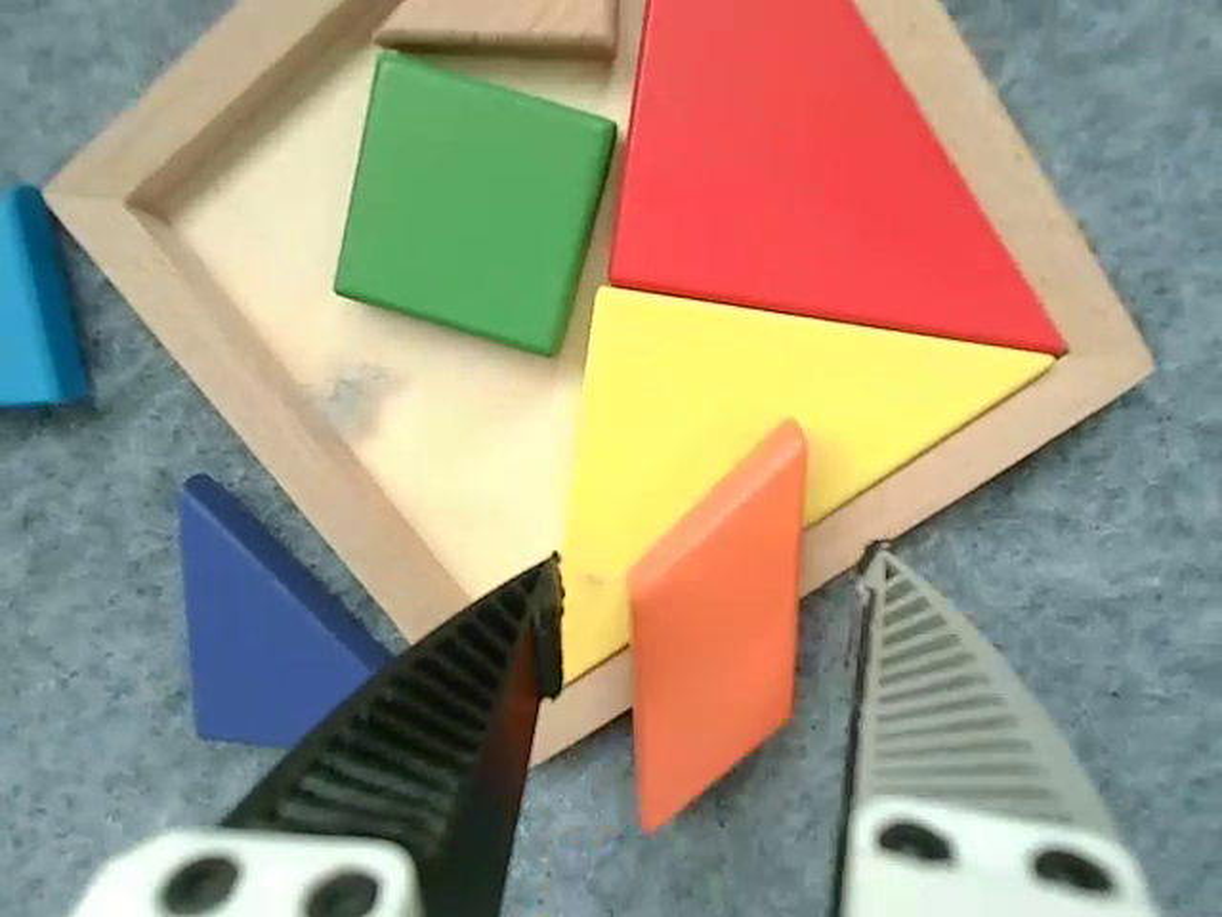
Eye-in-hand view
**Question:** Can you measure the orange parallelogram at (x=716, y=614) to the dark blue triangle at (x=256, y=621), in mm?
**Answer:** Roughly 78 mm.

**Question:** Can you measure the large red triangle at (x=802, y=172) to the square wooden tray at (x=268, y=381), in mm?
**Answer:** Roughly 88 mm.

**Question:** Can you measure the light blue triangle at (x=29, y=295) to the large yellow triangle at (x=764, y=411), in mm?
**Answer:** Roughly 117 mm.

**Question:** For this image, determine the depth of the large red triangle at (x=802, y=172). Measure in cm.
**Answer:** Maybe 12.2 cm.

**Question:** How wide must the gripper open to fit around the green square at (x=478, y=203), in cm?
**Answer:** That'd be about 3.5 cm.

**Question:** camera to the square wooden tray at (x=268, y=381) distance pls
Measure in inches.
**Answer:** Somewhere near 5.4 in.

